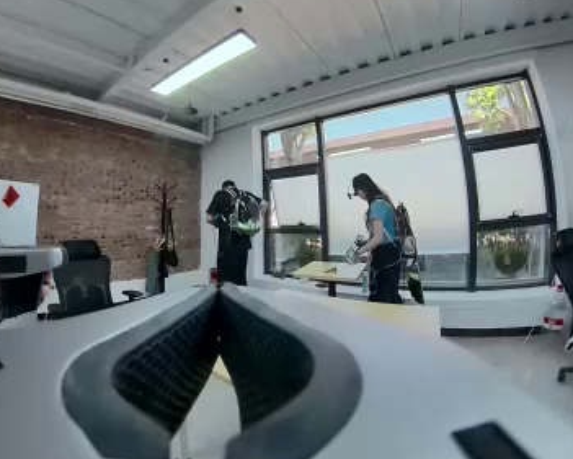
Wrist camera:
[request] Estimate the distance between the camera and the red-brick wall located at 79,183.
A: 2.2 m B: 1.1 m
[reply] A
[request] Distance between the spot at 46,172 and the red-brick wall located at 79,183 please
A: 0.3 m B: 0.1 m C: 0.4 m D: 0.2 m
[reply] C
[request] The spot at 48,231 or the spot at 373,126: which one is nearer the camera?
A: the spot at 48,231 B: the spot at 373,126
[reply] A
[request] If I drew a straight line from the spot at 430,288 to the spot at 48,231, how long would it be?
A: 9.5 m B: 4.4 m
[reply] B
